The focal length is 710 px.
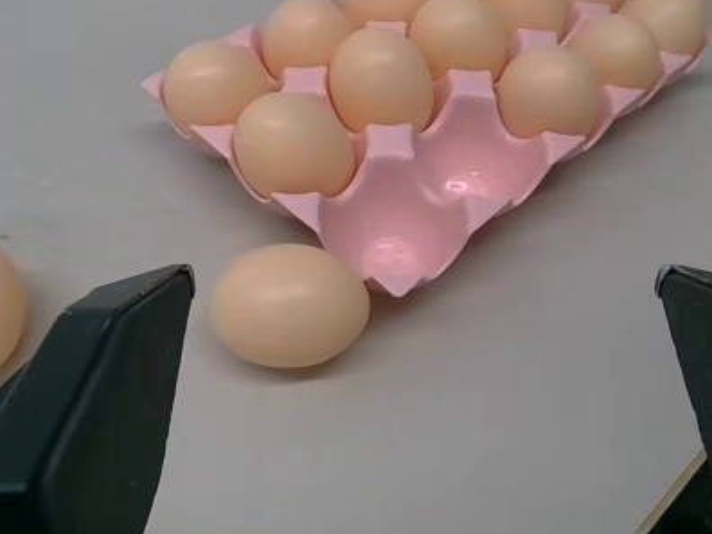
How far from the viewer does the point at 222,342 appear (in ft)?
0.756

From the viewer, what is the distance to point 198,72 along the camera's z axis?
0.251m

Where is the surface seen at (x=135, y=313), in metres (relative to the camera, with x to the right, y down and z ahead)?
(-0.025, 0.005, 0.079)

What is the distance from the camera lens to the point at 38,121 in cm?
29.3

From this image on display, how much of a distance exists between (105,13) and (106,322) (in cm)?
31.8

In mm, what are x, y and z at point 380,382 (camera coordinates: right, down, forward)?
(8, 36, 225)

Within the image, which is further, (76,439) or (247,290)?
(247,290)

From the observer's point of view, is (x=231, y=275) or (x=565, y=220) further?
(x=565, y=220)

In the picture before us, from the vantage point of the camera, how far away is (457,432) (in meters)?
0.215

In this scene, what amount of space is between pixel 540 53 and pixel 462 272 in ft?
0.294

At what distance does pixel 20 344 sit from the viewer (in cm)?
22.2

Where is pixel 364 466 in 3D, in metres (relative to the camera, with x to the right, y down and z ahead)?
(0.002, 0.058, 0.205)

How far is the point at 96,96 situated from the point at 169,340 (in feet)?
0.804

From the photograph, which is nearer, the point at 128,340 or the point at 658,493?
the point at 128,340

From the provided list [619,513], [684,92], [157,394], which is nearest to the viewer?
[157,394]

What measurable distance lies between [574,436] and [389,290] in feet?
0.236

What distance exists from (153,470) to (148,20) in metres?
0.307

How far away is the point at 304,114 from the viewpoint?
0.238m

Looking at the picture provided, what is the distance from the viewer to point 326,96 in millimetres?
261

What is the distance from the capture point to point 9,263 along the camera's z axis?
214 mm

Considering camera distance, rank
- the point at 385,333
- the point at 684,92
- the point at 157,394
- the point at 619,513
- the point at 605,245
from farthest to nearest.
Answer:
1. the point at 684,92
2. the point at 605,245
3. the point at 385,333
4. the point at 619,513
5. the point at 157,394

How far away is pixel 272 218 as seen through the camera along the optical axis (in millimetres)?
267

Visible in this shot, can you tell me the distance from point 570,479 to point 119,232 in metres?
0.173
